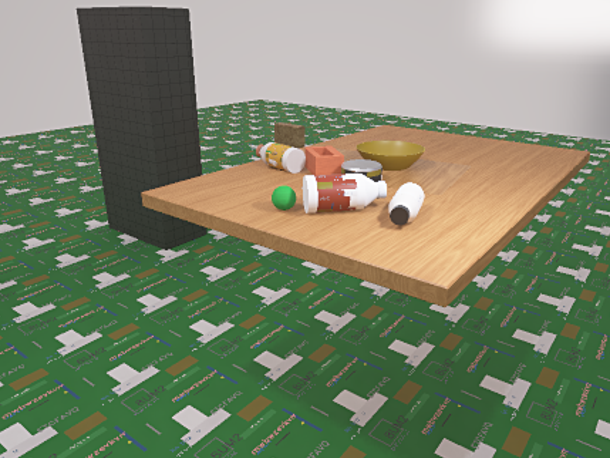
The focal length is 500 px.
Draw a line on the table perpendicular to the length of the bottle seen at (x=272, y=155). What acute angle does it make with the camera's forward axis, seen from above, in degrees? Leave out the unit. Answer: 49
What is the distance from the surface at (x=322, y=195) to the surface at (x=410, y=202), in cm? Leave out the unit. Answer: 14.4
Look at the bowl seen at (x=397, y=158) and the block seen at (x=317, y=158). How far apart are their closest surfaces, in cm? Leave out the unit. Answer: 5.0
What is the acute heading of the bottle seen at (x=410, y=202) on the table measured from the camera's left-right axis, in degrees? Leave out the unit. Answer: 69
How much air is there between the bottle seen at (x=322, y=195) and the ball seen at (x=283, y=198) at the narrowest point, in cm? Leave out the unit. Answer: 1.3
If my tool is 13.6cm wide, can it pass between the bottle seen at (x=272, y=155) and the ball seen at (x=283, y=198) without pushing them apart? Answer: yes
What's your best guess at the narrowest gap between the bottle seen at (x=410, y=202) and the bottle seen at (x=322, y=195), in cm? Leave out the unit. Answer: 1.5
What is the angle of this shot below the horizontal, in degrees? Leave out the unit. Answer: 22
